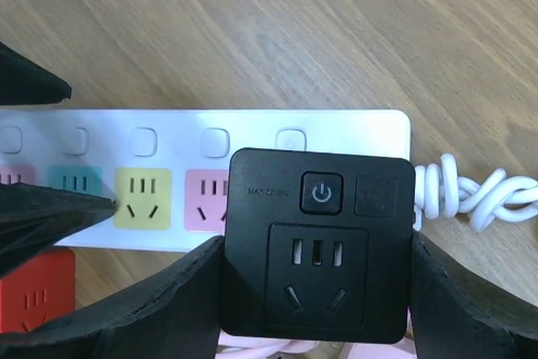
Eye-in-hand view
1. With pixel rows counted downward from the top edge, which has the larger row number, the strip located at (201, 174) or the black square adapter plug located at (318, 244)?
the black square adapter plug
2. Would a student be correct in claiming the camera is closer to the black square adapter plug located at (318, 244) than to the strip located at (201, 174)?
yes
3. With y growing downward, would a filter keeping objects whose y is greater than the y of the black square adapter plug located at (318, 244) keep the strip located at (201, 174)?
no
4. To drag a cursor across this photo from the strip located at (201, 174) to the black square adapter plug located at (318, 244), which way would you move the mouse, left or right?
right
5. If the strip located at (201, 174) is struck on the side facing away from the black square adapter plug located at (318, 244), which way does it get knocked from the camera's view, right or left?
right
